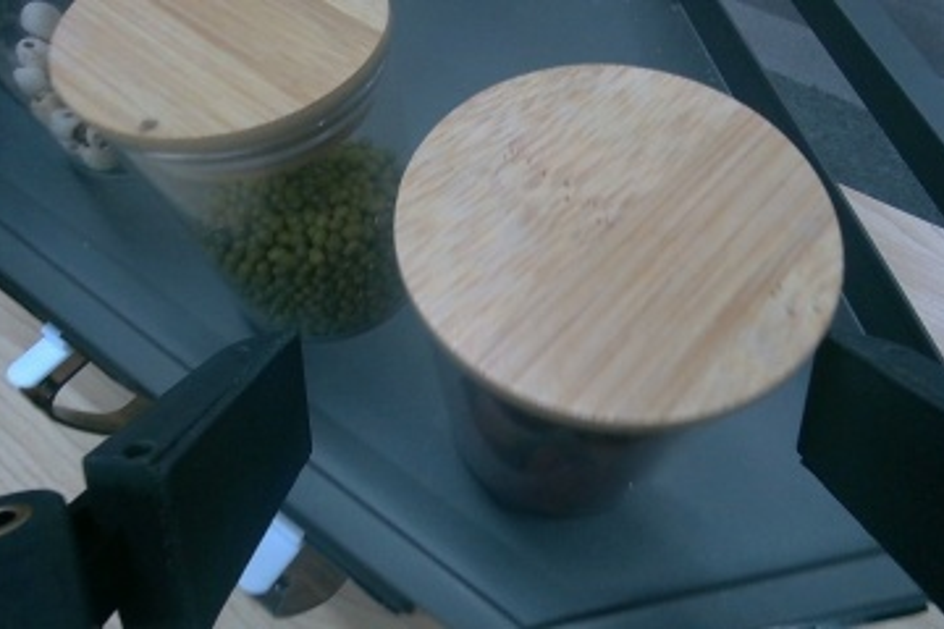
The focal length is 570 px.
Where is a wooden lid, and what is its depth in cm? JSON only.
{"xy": [614, 226], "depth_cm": 8.3}
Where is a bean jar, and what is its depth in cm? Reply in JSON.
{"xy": [221, 85], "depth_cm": 9.8}
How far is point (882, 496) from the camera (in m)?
0.079
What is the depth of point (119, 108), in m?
0.096
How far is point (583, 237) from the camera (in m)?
0.082
